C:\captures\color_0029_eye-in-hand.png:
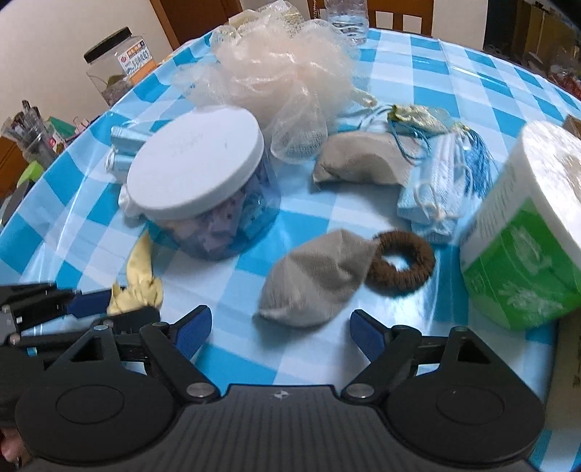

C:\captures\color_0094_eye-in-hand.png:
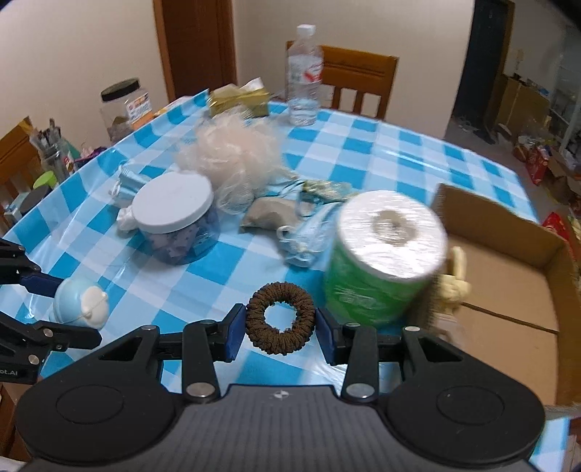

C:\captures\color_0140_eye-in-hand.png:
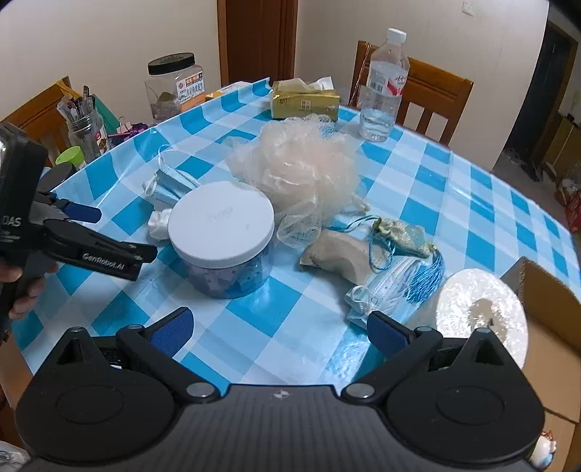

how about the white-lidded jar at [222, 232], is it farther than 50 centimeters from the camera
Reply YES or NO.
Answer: NO
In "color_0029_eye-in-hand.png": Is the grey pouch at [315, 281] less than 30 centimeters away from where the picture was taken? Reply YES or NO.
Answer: YES
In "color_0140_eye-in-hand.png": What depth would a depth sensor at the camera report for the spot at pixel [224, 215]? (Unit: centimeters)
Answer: The depth is 24.0 centimeters.
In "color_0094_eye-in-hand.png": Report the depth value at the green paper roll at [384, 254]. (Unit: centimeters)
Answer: Looks like 19.8 centimeters.
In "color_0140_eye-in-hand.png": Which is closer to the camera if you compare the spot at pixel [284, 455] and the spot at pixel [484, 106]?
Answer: The spot at pixel [284, 455] is the nearer one.
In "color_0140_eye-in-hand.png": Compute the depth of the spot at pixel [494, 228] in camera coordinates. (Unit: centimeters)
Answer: Somewhere near 34.8 centimeters.
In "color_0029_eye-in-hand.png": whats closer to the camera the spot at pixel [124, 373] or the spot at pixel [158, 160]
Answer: The spot at pixel [124, 373] is closer to the camera.
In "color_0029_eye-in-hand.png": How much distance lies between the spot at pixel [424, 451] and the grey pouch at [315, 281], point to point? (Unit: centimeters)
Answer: Best guess: 10.6 centimeters.
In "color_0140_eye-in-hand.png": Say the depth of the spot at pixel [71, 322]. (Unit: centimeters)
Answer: It's about 23.3 centimeters away.
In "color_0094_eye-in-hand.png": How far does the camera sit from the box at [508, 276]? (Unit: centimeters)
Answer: The camera is 27.8 centimeters from the box at [508, 276].
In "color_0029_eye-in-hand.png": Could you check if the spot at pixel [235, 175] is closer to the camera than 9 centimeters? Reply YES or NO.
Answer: NO
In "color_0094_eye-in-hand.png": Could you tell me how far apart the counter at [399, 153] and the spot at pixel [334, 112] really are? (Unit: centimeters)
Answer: approx 21.7 centimeters
